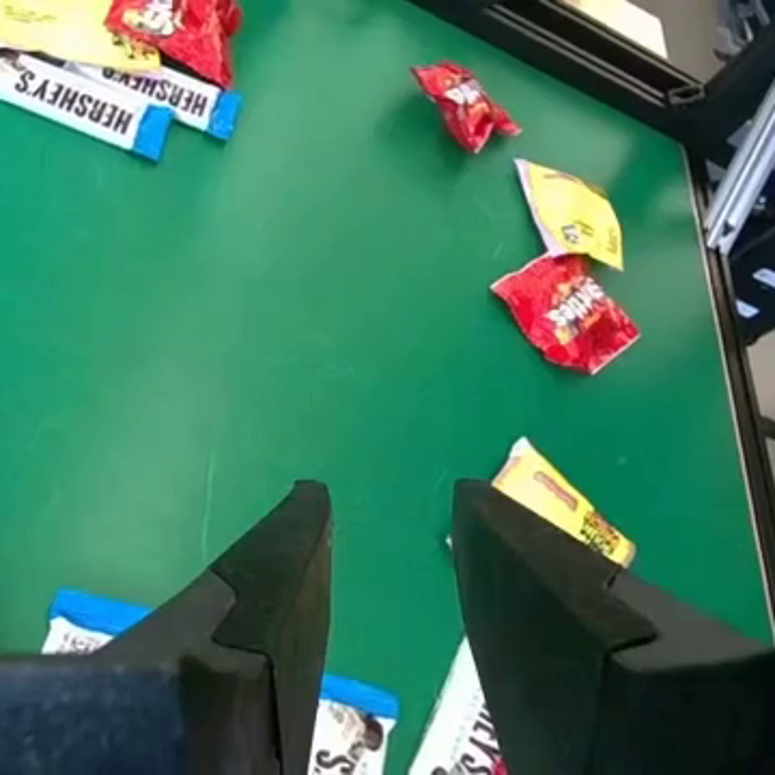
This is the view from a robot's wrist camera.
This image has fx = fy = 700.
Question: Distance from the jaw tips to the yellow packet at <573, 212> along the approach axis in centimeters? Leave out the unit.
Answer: 34.5

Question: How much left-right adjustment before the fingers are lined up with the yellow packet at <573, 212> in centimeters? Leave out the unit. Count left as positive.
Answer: -13.5

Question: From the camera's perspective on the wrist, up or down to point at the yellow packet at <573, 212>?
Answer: up

